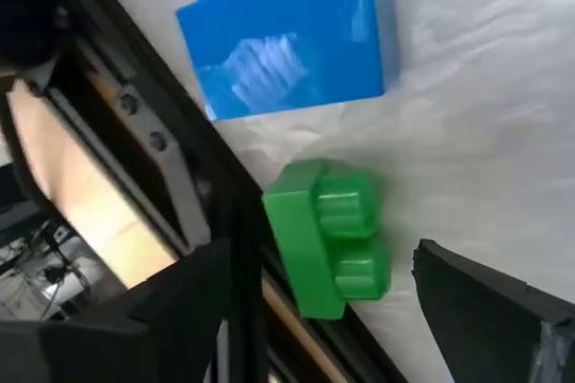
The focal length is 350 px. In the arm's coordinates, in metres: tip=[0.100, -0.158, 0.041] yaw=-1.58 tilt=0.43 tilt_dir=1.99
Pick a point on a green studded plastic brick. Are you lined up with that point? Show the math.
Green studded plastic brick: at (322, 198)
Going straight down, the gripper lands at: (330, 217)
Gap right in the picture ≈ -0.004 m
Gap up in the picture ≈ 0.005 m
Picture right, in the arm's axes = (cos(yaw), sin(yaw)) = (cos(-1.58), sin(-1.58)) = (-0.009, -1.000)
Picture up, in the arm's axes = (-sin(yaw), cos(yaw)) = (1.000, -0.009)
Move = gap right * picture right + gap up * picture up = -0.004 * (-0.009, -1.000) + 0.005 * (1.000, -0.009) = (0.005, 0.004) m
New position = tip + move = (0.100, -0.158) + (0.005, 0.004) = (0.105, -0.154) m
Distance to move = sqrt(0.005^2 + 0.004^2) = 0.006 m
Lined up (within 0.02 m)? 0.006 < 0.02, so yes
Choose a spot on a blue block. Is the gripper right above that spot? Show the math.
Blue block: at (283, 53)
Going straight down, the gripper lands at: (330, 217)
Gap right in the picture ≈ -0.016 m
Gap up in the picture ≈ 0.057 m
Picture right, in the arm's axes = (cos(yaw), sin(yaw)) = (cos(-1.58), sin(-1.58)) = (-0.009, -1.000)
Picture up, in the arm's axes = (-sin(yaw), cos(yaw)) = (1.000, -0.009)
Move = gap right * picture right + gap up * picture up = -0.016 * (-0.009, -1.000) + 0.057 * (1.000, -0.009) = (0.057, 0.015) m
New position = tip + move = (0.100, -0.158) + (0.057, 0.015) = (0.157, -0.143) m
Distance to move = sqrt(0.057^2 + 0.015^2) = 0.059 m
Lined up (within 0.02 m)? 0.059 >= 0.02, so no
